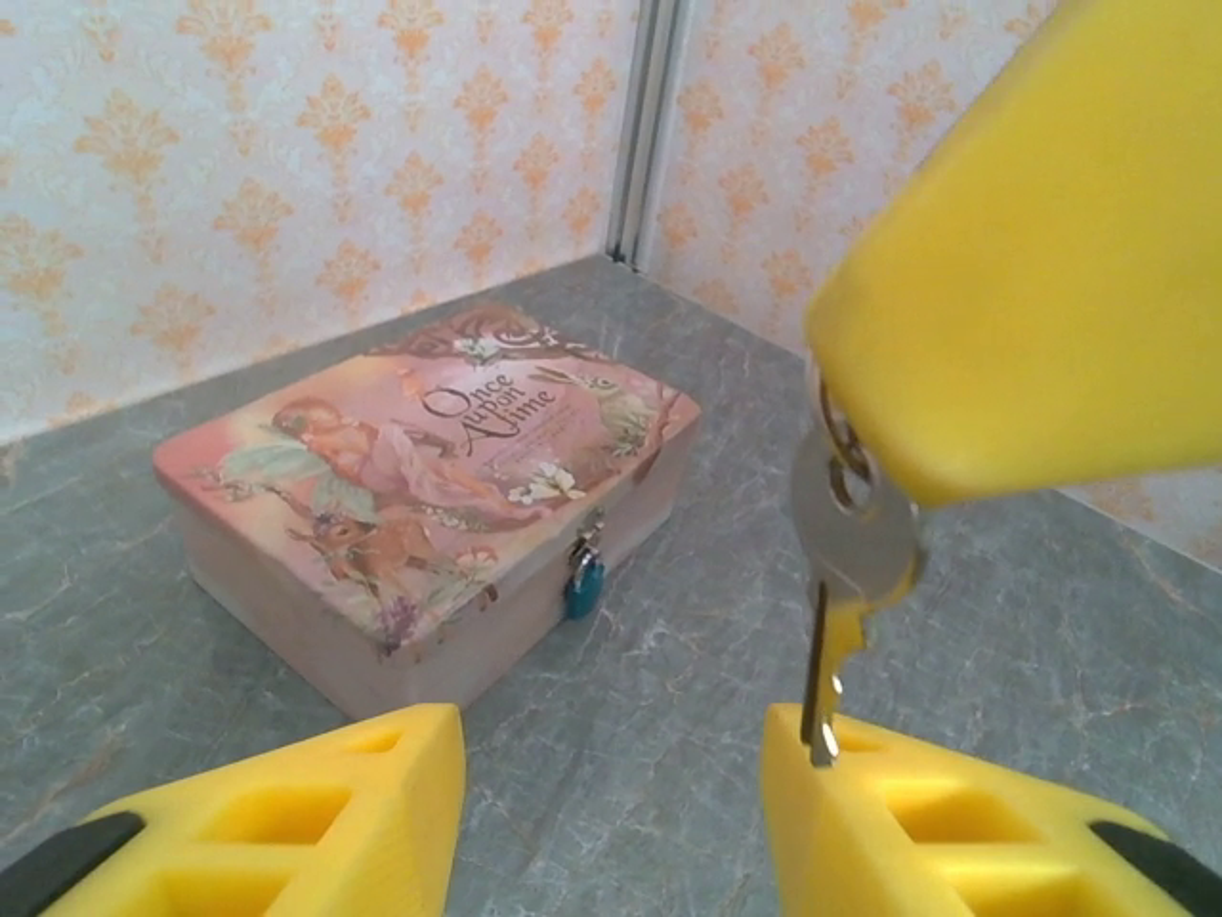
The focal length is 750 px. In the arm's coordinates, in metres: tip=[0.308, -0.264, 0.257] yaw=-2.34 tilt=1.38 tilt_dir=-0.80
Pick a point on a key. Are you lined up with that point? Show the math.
Key: at (841, 554)
Where the gripper would land if lowered straight down: below the image
Error right in the image ≈ 0.013 m
Error up in the image ≈ -0.009 m, after correcting for the viewing angle (in raw pixels, the point is above the landing spot)
Image right, in the arm's axes = (cos(yaw), sin(yaw)) = (cos(-2.34), sin(-2.34)) = (-0.696, -0.718)
Image up, in the arm's axes = (-sin(yaw), cos(yaw)) = (0.718, -0.696)
Move = error right × image right + error up × image up = 0.013 × (-0.696, -0.718) + (-0.009) × (0.718, -0.696) = (-0.016, -0.003) m
Goal = tip + move = (0.308, -0.264) + (-0.016, -0.003) = (0.292, -0.267) m
Distance to move = √((-0.016)² + (-0.003)²) = 0.016 m
Lined up (within 0.02 m)? 0.016 < 0.02, so yes
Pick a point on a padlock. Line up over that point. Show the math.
Padlock: at (583, 579)
Where the gripper would land if lowered straight down: below the image
Error right in the image ≈ 0.015 m
Error up in the image ≈ 0.222 m
Image right, in the arm's axes = (cos(yaw), sin(yaw)) = (cos(-2.34), sin(-2.34)) = (-0.696, -0.718)
Image up, in the arm's axes = (-sin(yaw), cos(yaw)) = (0.718, -0.696)
Move = error right × image right + error up × image up = 0.015 × (-0.696, -0.718) + 0.222 × (0.718, -0.696) = (0.149, -0.165) m
Goal = tip + move = (0.308, -0.264) + (0.149, -0.165) = (0.457, -0.429) m
Distance to move = √(0.149² + (-0.165)²) = 0.222 m
Lined up already (within 0.02 m)? 0.222 ≥ 0.02, so no
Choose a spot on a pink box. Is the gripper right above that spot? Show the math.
Pink box: at (411, 488)
Where the gripper would land if lowered straight down: below the image
Error right in the image ≈ -0.074 m
Error up in the image ≈ 0.225 m
Image right, in the arm's axes = (cos(yaw), sin(yaw)) = (cos(-2.34), sin(-2.34)) = (-0.696, -0.718)
Image up, in the arm's axes = (-sin(yaw), cos(yaw)) = (0.718, -0.696)
Move = error right × image right + error up × image up = -0.074 × (-0.696, -0.718) + 0.225 × (0.718, -0.696) = (0.213, -0.103) m
Goal = tip + move = (0.308, -0.264) + (0.213, -0.103) = (0.521, -0.367) m
Distance to move = √(0.213² + (-0.103)²) = 0.237 m
Lined up (within 0.02 m)? 0.237 ≥ 0.02, so no
